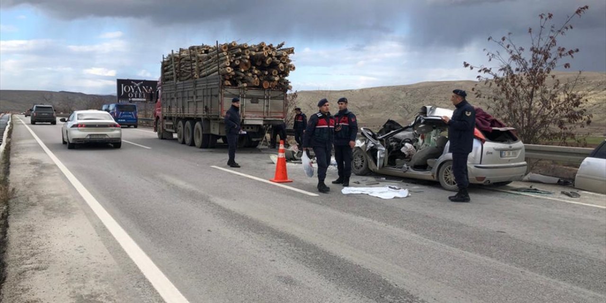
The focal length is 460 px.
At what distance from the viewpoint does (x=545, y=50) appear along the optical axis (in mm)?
12141

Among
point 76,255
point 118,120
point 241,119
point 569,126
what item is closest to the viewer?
point 76,255

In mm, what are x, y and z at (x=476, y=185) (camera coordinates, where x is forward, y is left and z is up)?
(9320, -3517, -698)

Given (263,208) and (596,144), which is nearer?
(263,208)

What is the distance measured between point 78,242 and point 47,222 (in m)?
1.17

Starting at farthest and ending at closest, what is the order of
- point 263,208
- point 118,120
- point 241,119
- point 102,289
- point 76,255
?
point 118,120, point 241,119, point 263,208, point 76,255, point 102,289

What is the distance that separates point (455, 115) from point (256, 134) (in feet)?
32.0

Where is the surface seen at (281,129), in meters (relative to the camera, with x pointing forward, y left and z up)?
(16.39, 0.75, 0.79)

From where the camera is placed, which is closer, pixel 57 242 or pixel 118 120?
pixel 57 242

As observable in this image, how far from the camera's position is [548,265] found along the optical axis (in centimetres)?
468

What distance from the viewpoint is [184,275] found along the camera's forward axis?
13.7 ft

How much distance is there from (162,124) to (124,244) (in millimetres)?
16623

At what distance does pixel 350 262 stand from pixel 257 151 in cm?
1190

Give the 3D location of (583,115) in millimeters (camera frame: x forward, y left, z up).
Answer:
(11680, -7157, 923)

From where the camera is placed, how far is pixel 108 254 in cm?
472

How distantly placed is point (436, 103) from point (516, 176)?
206 ft

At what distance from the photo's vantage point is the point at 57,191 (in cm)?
805

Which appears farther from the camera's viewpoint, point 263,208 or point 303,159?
point 303,159

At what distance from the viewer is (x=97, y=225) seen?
5.84 m

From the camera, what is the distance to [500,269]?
4.51 metres

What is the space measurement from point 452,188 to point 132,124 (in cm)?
3110

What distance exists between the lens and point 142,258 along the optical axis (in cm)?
461

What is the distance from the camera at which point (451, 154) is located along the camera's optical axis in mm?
8508
